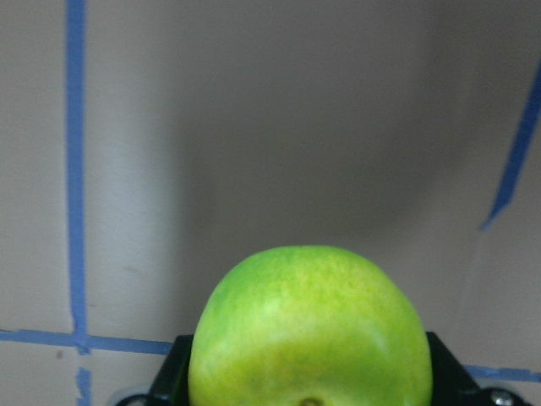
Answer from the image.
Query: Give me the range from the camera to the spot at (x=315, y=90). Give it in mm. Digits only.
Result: 211
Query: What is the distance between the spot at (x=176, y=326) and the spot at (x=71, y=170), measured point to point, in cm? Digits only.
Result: 11.6
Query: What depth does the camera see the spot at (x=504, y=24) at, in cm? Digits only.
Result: 20.0
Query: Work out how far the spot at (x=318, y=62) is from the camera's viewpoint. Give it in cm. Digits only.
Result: 20.7
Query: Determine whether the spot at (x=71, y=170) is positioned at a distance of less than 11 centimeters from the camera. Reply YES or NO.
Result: NO
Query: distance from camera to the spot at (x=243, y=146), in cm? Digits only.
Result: 22.0
